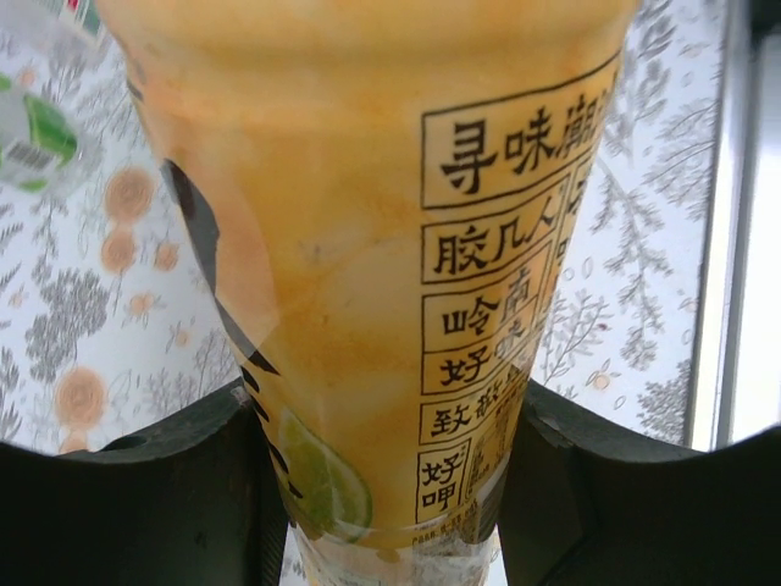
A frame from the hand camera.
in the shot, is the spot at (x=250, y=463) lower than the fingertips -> yes
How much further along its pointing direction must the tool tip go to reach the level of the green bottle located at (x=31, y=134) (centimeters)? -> about 18 cm
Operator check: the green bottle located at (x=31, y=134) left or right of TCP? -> left
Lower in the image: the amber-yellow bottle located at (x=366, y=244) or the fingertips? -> the fingertips
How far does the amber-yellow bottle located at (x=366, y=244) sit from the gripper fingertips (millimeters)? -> about 104 mm
